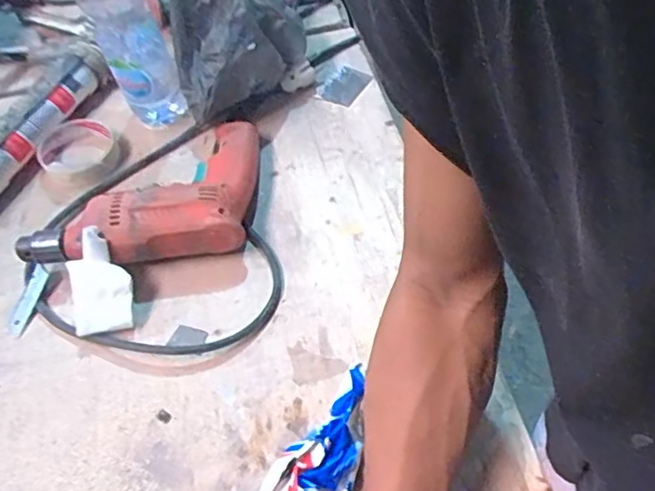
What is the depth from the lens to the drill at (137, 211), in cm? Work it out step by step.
Opposite edges: (22, 260), (256, 128)
Physical size across the line of sight ≈ 28.4 cm
Size in pixels = √((256 − 22)² + (260 − 128)²) = 269 px
Focal length ≈ 600 px
Distance from the camera = focal length × physical size ÷ size in pixels = 600 × 28.4 ÷ 269 = 63.3 cm
